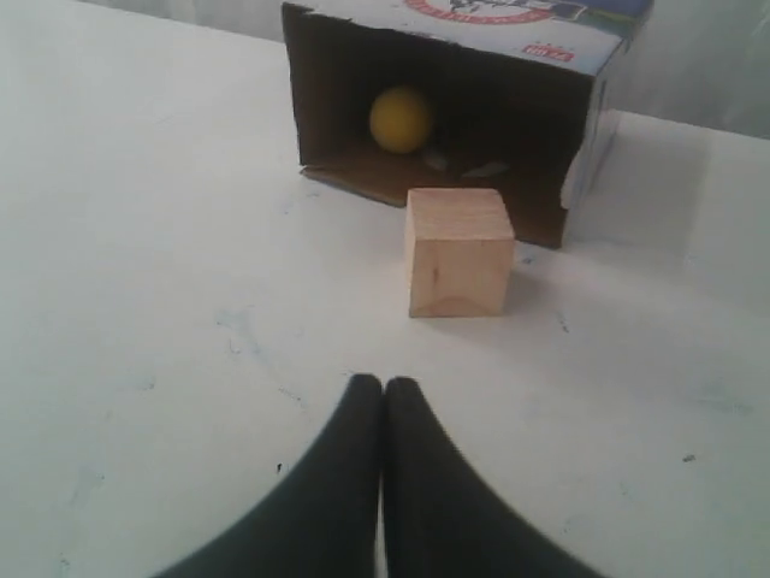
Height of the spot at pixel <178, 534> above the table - 0.0 centimeters
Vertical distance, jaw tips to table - 16.2 centimeters
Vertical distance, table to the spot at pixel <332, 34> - 11.0 centimeters
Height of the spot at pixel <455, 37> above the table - 13.3 centimeters
